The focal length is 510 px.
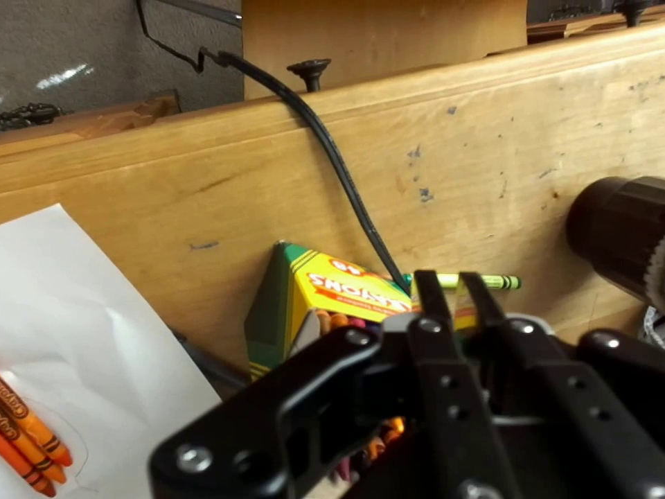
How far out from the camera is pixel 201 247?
277 millimetres

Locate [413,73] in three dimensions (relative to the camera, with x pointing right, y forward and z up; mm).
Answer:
(46, 285, 99)

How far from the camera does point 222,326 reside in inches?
11.63

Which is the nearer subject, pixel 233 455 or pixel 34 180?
pixel 233 455

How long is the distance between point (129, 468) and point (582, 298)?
31.7 cm

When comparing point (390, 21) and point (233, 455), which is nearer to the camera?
point (233, 455)

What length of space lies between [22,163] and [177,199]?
2.82 inches

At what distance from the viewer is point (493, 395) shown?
13.0 centimetres

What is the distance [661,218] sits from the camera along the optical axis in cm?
26.0

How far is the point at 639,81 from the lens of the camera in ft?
1.020

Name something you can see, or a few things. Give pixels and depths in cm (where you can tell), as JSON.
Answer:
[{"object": "lime crayon", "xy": [494, 281]}, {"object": "dark brown mug", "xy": [632, 229], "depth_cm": 27.5}, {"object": "black cord", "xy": [335, 153]}, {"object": "open yellow-green crayon box", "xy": [349, 284]}]

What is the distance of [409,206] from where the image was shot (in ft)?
0.982

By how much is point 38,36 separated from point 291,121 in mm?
803

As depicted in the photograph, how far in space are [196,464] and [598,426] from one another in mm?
67

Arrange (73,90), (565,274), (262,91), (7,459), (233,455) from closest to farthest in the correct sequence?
(233,455) → (7,459) → (565,274) → (262,91) → (73,90)

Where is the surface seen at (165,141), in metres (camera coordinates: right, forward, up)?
(-0.084, 0.259, 0.054)

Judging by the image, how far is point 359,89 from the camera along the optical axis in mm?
278

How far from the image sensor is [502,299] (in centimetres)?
34.0
